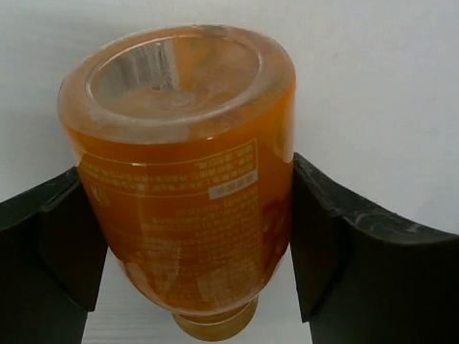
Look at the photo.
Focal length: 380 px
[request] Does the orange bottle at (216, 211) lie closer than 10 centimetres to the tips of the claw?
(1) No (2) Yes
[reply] (2)
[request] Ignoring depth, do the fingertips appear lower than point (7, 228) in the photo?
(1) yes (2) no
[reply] (2)
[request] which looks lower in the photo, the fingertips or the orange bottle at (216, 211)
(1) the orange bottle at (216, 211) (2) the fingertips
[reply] (1)
